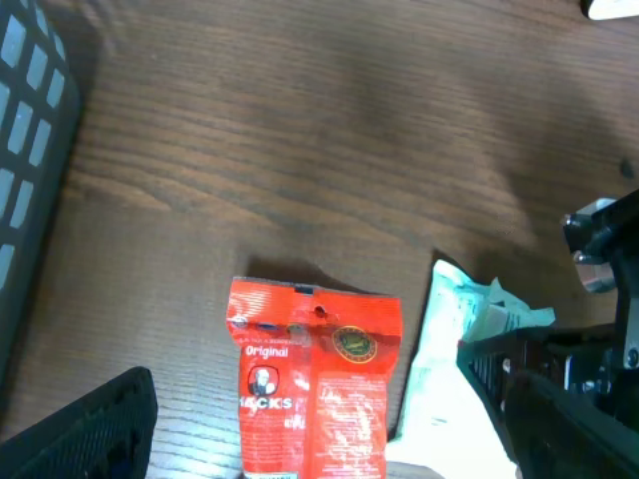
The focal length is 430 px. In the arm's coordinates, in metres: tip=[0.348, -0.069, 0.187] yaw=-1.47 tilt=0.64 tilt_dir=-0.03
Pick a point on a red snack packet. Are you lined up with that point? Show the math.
Red snack packet: pixel (317, 337)
Spot straight below the gripper: (299, 346)
Gap right in the image ~ 0.012 m
Gap up in the image ~ 0.005 m
Image right, in the arm's axes = (cos(yaw), sin(yaw)) = (cos(-1.47), sin(-1.47)) = (0.101, -0.995)
Image up, in the arm's axes = (-sin(yaw), cos(yaw)) = (0.995, 0.101)
Move = gap right * image right + gap up * image up = 0.012 * (0.101, -0.995) + 0.005 * (0.995, 0.101) = (0.006, -0.011) m
Target = tip + move = (0.348, -0.069) + (0.006, -0.011) = (0.354, -0.080) m
Distance to move = sqrt(0.006**2 + (-0.011)**2) = 0.013 m
Lined up (within 0.02 m)? 0.013 < 0.02, so yes
